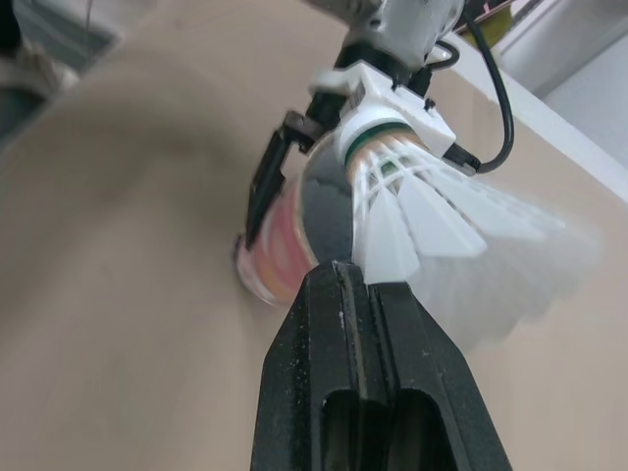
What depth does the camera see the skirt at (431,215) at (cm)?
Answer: 8.4
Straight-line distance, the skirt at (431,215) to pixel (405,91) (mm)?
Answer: 142
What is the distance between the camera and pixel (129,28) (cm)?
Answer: 31.2
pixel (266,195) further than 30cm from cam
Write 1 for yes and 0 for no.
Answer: 0
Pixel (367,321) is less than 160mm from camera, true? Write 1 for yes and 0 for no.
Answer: 1
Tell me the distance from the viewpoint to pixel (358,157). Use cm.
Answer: 11.3
